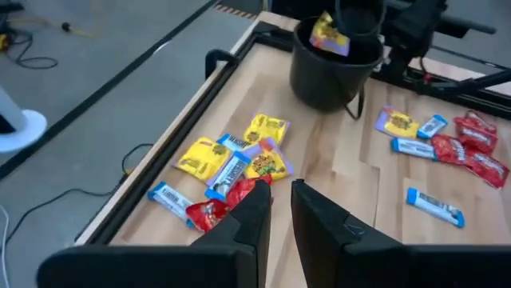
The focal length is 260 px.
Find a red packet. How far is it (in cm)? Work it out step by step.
Location: (208, 212)
Endpoints: (193, 223), (217, 200)
Size in pixels = √((217 − 193)² + (223 − 200)²) = 33 px
Actual size ≈ 4.6 cm
Distance from the camera = focal length × actual size ÷ size in pixels = 260 × 4.6 ÷ 33 = 36.2 cm
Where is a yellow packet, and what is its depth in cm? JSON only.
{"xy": [204, 158], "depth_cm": 44.8}
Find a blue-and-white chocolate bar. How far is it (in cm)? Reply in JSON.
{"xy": [437, 122], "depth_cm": 56.6}
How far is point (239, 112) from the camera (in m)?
0.536
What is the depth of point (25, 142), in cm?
136.5
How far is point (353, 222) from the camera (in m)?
0.069
